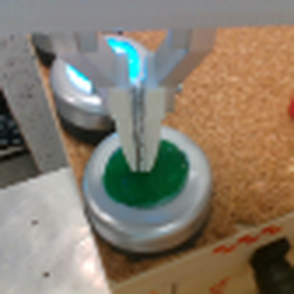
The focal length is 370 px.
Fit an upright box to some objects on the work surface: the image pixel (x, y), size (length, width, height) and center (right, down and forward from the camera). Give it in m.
1. silver round push light: [148, 229], [0.064, 0.062, 0.036], [0.001, 0.026, 0.197] m

